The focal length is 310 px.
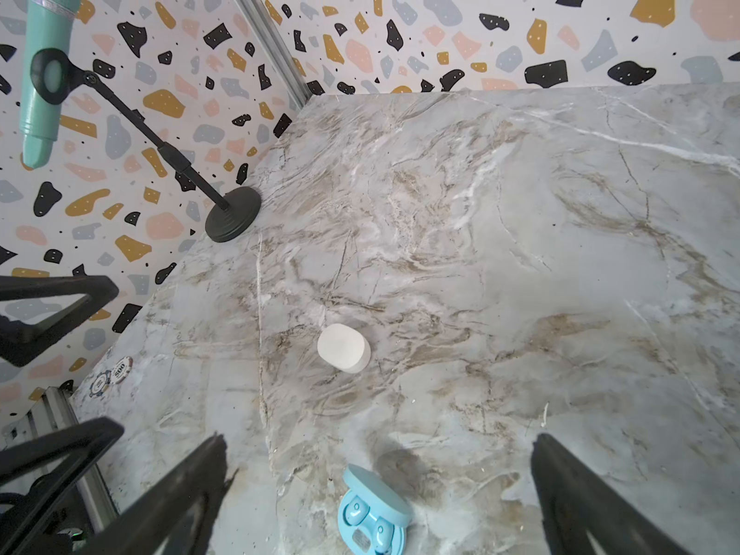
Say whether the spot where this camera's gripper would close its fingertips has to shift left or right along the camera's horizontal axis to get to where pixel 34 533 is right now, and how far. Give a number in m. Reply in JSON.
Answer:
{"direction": "left", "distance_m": 0.148}

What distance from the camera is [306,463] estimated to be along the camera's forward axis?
30.8 cm

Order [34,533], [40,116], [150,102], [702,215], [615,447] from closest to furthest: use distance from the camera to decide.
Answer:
[34,533], [615,447], [702,215], [40,116], [150,102]

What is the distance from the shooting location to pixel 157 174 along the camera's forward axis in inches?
23.15

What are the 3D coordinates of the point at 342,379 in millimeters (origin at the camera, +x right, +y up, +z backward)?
(-29, -102, -336)

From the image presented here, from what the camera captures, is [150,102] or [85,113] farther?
[150,102]

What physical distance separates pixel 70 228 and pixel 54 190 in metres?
0.056

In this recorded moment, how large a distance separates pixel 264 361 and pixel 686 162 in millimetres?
503

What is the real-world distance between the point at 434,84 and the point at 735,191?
0.434 meters

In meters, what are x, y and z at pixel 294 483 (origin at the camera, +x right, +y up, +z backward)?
(-0.072, -0.185, -0.303)

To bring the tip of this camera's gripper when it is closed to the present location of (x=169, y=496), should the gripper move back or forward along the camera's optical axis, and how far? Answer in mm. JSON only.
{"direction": "back", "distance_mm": 23}

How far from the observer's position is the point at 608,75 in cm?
39.9

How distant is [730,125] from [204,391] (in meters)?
0.651

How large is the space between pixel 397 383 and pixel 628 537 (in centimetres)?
25.7

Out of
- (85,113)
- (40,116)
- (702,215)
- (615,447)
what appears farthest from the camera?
(85,113)

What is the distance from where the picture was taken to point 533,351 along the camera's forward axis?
0.274m

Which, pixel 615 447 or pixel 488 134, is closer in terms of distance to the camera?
pixel 615 447

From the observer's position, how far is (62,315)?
0.203 m

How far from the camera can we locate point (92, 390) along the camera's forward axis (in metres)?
0.498

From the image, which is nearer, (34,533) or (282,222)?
(34,533)

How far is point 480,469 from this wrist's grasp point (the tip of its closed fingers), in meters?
0.199

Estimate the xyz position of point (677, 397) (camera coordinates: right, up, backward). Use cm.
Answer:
(22.5, -8.2, -22.0)

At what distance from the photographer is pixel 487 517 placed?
0.761ft

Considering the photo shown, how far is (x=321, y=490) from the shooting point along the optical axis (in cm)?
29.0

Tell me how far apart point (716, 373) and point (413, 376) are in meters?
0.229

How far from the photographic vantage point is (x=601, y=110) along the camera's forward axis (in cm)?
37.3

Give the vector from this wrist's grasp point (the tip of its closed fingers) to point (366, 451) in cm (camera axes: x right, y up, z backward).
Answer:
(-0.6, -10.1, -19.5)
